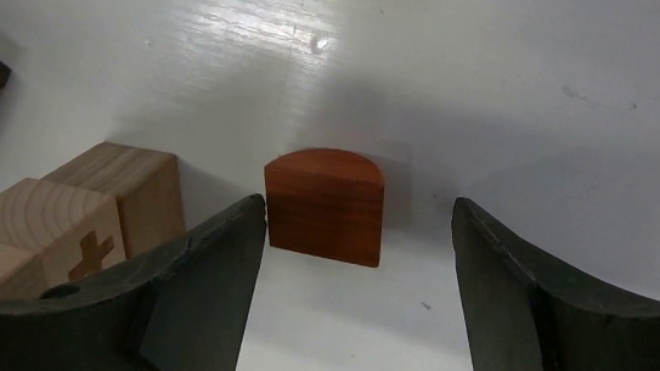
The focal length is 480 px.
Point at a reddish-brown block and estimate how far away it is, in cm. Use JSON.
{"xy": [325, 194], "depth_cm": 13.8}
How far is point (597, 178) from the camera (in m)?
0.138
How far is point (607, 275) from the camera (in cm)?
15.1
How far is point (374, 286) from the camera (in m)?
0.172
